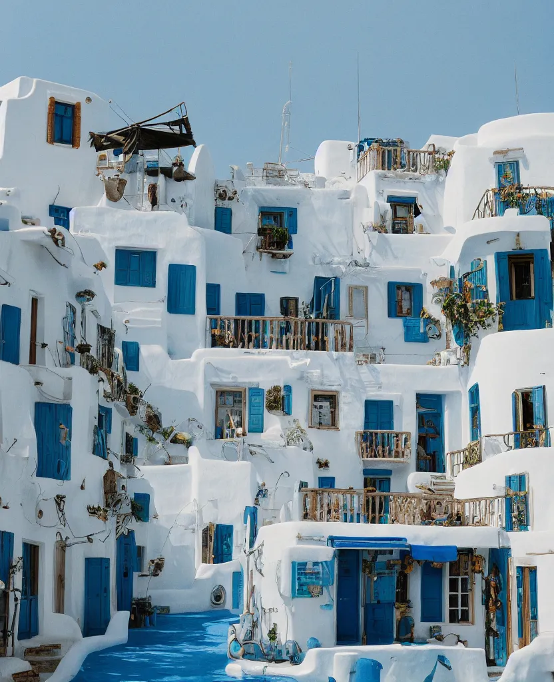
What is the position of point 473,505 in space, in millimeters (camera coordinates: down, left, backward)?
(4442, -5286, -33031)

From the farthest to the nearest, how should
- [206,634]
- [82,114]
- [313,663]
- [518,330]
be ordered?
[82,114] → [518,330] → [206,634] → [313,663]

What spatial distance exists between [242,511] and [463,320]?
938 cm

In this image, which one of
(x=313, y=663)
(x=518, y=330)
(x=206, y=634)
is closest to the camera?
(x=313, y=663)

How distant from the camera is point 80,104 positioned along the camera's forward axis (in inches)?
1802

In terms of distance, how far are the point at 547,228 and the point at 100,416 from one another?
1627 centimetres

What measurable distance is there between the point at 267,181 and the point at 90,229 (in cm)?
896

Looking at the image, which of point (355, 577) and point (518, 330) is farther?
point (518, 330)

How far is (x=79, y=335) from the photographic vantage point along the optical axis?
1259 inches

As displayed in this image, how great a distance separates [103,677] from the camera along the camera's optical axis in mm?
26375

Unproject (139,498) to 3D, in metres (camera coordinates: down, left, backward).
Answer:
(4.77, 4.17, -37.16)

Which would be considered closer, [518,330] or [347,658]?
[347,658]

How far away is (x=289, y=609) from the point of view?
2805cm

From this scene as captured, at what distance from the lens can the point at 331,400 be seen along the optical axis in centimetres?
4209

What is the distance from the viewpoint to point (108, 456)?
109ft

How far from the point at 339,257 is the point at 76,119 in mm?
11133

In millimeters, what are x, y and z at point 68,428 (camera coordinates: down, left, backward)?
(2054, 4898, -28750)

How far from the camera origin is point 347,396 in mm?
41938

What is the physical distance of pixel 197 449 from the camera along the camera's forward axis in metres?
38.2

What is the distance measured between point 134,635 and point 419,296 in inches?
753

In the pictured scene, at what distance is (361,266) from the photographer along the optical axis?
150 feet

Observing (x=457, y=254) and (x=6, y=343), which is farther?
(x=457, y=254)

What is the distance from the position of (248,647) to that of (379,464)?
14.1m
